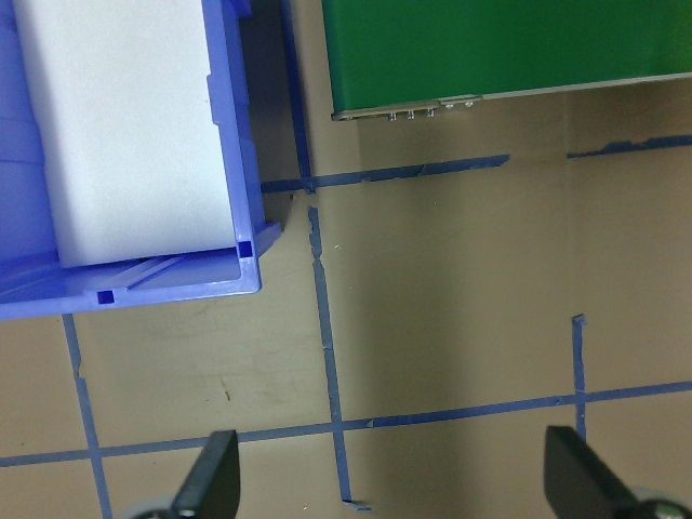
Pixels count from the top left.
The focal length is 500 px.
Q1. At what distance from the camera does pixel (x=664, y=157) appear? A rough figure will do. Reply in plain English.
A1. About 18 in from the camera.

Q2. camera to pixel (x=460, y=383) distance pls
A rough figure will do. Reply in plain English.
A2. I'd say 19 in.

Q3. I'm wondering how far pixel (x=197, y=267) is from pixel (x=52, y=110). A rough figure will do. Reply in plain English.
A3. Around 7 in, point to point.

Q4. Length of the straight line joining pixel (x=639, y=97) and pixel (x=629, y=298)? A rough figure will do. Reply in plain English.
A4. My estimate is 7 in.

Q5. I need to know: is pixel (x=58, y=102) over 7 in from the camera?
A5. yes

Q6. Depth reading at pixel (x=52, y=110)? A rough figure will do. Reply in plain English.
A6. Close to 16 in.

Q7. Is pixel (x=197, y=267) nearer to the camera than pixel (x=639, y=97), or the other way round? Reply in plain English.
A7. Pixel (x=197, y=267), by the look of it.

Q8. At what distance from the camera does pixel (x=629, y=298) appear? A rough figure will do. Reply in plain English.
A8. Estimated at 18 in.

